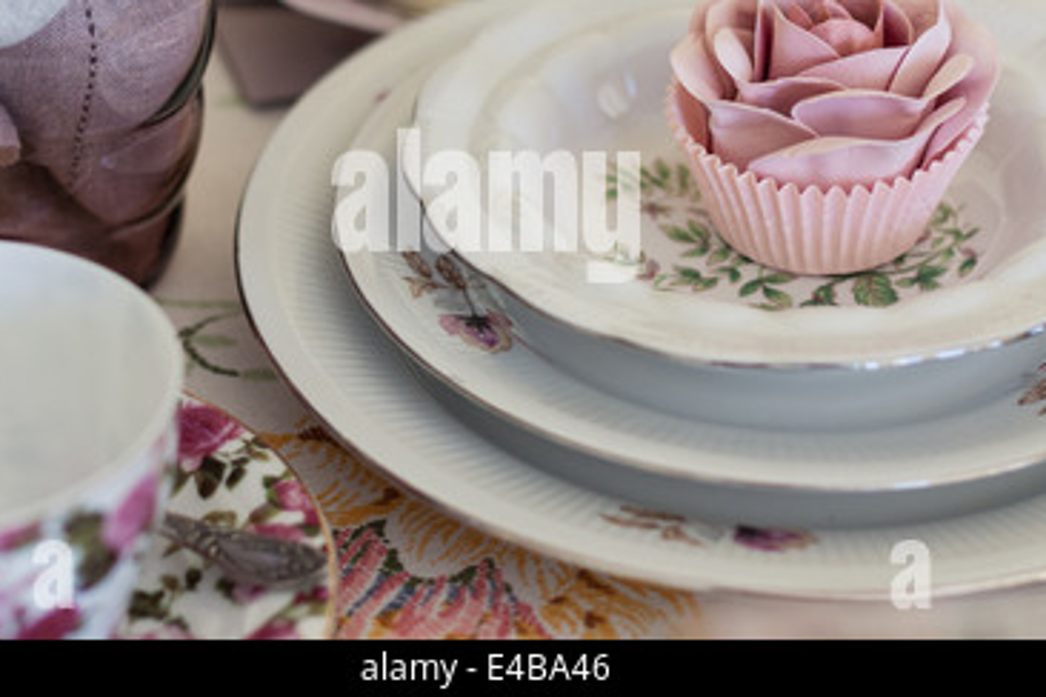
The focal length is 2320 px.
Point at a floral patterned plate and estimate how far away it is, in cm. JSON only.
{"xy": [235, 504], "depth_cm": 48.2}
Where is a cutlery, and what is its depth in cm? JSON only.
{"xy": [247, 552], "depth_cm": 46.8}
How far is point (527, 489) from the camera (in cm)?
48.6
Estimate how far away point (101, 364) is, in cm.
47.5
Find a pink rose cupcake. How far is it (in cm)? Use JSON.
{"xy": [827, 115], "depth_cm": 54.1}
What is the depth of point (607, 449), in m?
0.475
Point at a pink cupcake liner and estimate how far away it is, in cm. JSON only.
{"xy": [818, 209], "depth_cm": 54.4}
